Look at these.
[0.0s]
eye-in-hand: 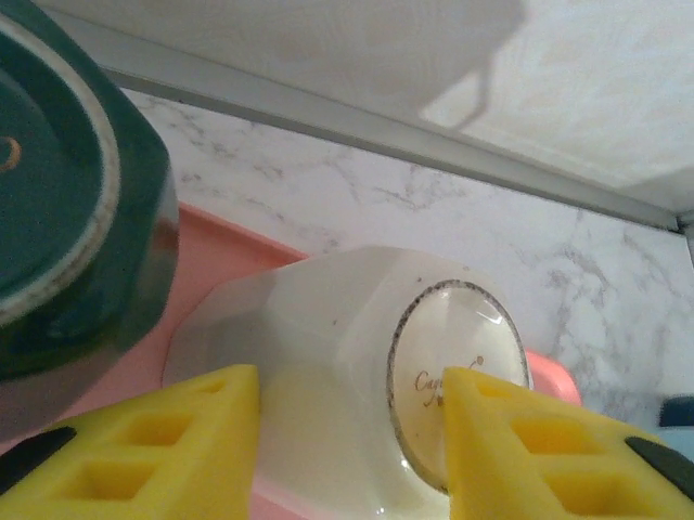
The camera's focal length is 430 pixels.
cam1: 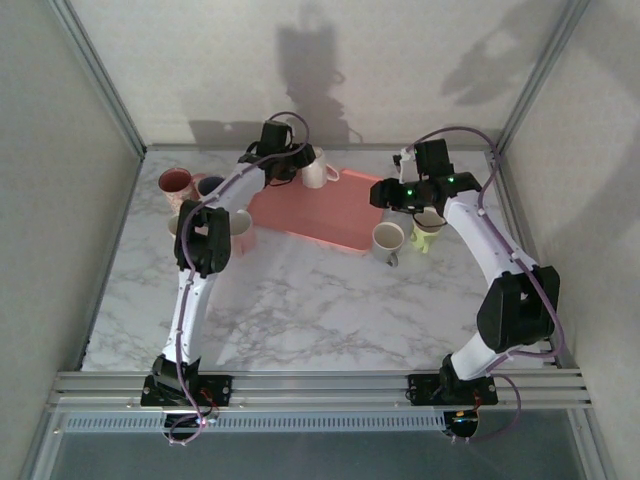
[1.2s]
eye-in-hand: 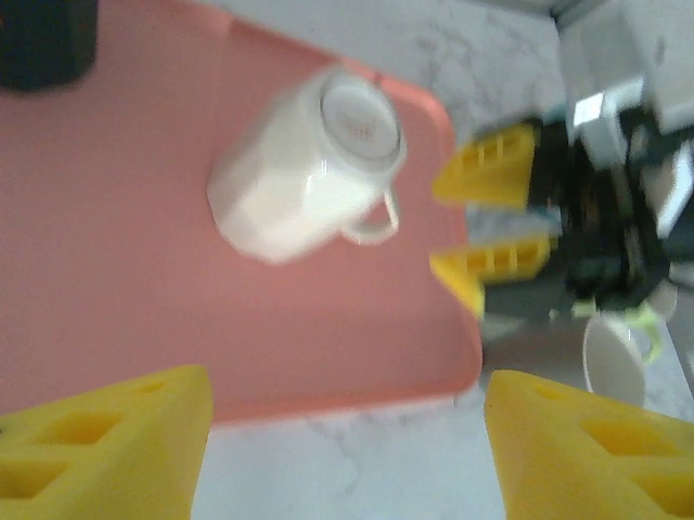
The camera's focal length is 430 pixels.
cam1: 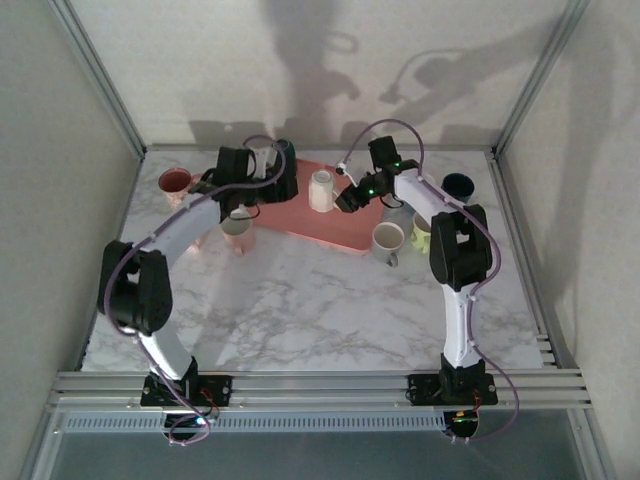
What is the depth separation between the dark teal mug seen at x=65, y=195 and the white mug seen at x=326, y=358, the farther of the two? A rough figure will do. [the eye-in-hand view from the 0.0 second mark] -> Along the depth axis, the white mug seen at x=326, y=358 lies beyond the dark teal mug seen at x=65, y=195 by 3 cm.
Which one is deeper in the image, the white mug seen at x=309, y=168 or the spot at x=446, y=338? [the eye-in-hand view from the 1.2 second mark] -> Given the spot at x=446, y=338 and the white mug seen at x=309, y=168, the farther one from the lens is the spot at x=446, y=338.
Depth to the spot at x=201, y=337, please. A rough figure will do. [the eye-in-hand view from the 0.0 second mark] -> The estimated depth of the spot at x=201, y=337 from the camera is 14 cm.
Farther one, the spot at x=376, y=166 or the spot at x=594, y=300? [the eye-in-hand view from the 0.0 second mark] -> Of the spot at x=376, y=166 and the spot at x=594, y=300, the camera is farther from the spot at x=594, y=300.
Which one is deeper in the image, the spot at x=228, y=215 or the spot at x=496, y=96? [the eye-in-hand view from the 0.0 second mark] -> As for the spot at x=496, y=96 and the spot at x=228, y=215, the farther away is the spot at x=496, y=96.
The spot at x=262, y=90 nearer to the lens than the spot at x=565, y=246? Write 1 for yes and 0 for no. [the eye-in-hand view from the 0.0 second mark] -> 1
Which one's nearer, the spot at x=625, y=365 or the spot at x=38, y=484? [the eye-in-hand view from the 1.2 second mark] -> Of the spot at x=625, y=365 and the spot at x=38, y=484, nearest the camera position is the spot at x=38, y=484.
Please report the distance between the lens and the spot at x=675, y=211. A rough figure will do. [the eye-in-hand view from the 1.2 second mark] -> The picture puts the spot at x=675, y=211 at a depth of 19 cm.
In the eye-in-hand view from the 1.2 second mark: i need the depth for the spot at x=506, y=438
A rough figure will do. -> Looking through the camera, the spot at x=506, y=438 is about 8 cm away.
